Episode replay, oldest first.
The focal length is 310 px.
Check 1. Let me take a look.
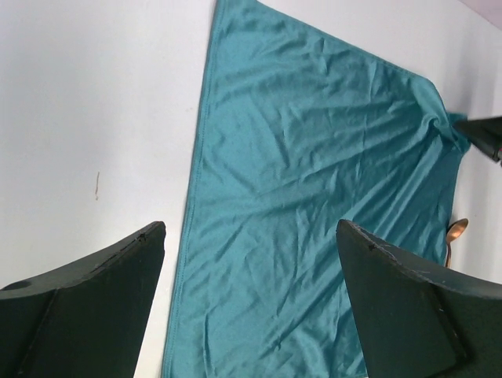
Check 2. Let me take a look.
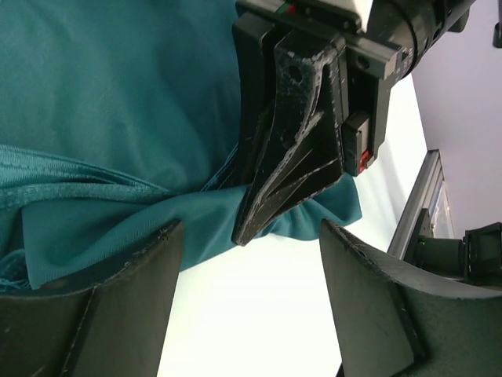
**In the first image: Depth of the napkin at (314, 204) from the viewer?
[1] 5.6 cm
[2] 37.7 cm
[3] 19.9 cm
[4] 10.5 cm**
[2] 37.7 cm

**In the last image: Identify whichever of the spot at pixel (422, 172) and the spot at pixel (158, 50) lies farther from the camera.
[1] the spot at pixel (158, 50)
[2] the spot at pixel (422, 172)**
[2] the spot at pixel (422, 172)

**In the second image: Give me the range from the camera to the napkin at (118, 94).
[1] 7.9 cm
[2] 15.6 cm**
[2] 15.6 cm

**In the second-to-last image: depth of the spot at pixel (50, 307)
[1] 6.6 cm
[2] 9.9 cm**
[1] 6.6 cm

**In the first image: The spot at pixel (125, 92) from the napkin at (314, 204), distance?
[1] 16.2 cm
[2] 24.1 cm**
[2] 24.1 cm

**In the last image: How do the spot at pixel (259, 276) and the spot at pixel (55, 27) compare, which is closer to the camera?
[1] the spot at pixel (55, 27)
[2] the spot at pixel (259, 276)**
[1] the spot at pixel (55, 27)

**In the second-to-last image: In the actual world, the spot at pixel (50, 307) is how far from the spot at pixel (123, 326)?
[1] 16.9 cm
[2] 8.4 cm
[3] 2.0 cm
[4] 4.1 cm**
[4] 4.1 cm

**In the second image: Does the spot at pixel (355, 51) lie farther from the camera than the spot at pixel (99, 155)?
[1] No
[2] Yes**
[1] No

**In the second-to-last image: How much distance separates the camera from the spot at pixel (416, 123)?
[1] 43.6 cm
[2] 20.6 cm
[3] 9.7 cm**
[1] 43.6 cm

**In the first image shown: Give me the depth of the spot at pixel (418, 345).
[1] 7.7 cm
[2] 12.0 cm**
[1] 7.7 cm

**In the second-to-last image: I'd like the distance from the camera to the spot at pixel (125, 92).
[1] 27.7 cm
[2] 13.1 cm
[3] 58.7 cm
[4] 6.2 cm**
[1] 27.7 cm

